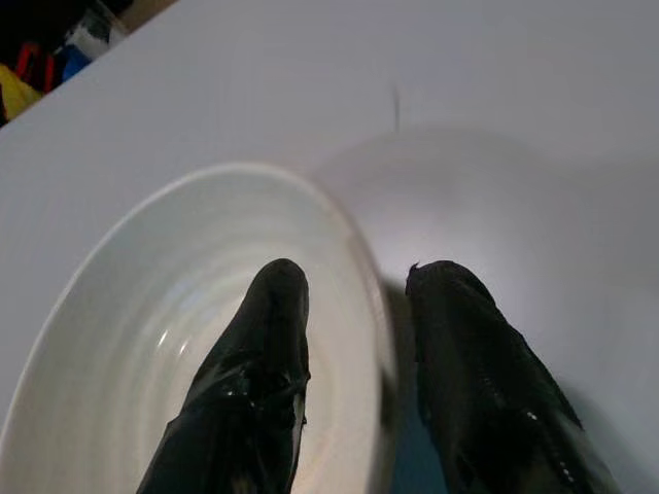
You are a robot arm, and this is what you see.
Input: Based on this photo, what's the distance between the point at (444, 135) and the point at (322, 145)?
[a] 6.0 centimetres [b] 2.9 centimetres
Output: [a]
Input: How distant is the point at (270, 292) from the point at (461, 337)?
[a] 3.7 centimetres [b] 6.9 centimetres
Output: [a]
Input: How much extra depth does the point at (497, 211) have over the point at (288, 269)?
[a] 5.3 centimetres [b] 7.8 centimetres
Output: [a]
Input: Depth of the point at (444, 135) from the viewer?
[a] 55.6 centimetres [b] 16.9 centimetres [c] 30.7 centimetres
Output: [b]
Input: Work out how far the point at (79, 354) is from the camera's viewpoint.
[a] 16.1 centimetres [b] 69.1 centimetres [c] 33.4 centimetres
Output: [a]
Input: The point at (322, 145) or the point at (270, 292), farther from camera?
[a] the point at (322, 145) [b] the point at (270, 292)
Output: [a]
